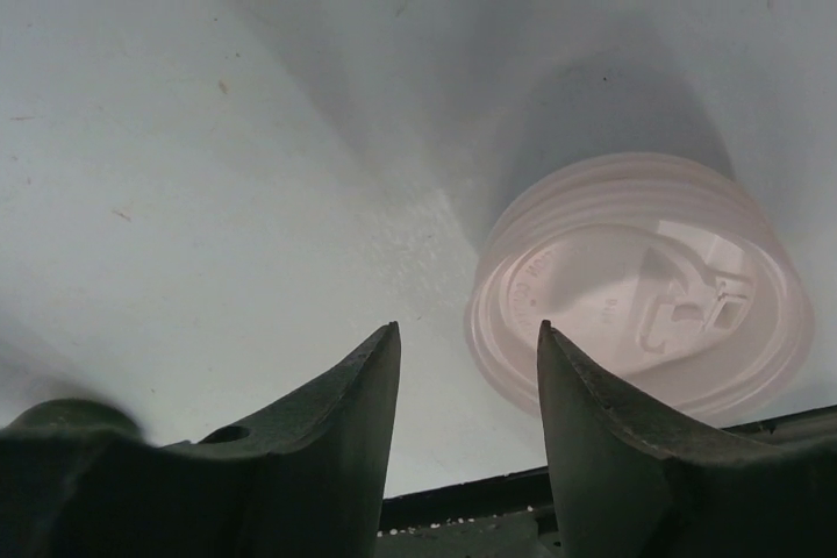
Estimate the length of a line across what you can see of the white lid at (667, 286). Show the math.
Actual span: about 9.4 cm
Edge pixels: (477, 275), (804, 295)
Span in pixels = sqrt((804 - 477)^2 + (295 - 275)^2) = 328 px
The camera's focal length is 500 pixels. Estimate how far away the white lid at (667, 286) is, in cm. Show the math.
Distance from the camera = focal length * actual span / span in pixels = 500 * 9.4 / 328 = 14.3 cm
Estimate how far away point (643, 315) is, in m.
0.16
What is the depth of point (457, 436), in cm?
25.5
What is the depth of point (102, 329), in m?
0.23
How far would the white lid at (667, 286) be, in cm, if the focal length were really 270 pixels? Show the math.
Distance from the camera = focal length * actual span / span in pixels = 270 * 9.4 / 328 = 7.7 cm
